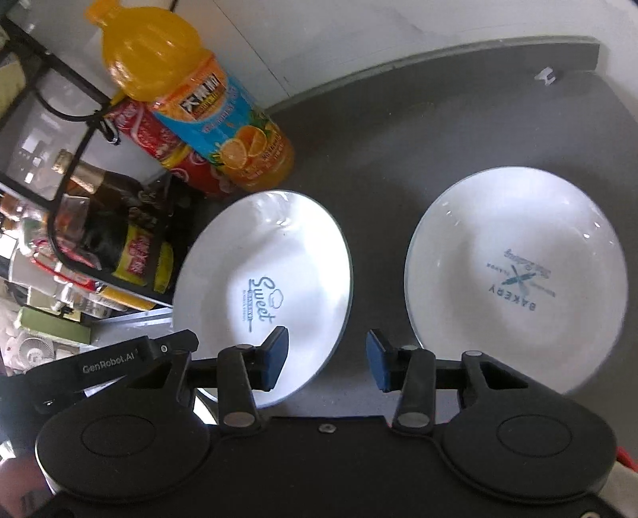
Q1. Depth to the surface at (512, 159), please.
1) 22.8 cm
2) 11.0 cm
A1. 1

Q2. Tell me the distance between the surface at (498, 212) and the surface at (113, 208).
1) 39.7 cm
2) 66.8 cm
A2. 1

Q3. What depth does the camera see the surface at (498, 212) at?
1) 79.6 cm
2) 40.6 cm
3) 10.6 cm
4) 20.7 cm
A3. 4

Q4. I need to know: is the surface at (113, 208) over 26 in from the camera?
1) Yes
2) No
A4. 2

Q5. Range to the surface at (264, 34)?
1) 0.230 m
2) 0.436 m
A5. 1

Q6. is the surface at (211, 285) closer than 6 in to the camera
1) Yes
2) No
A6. 2

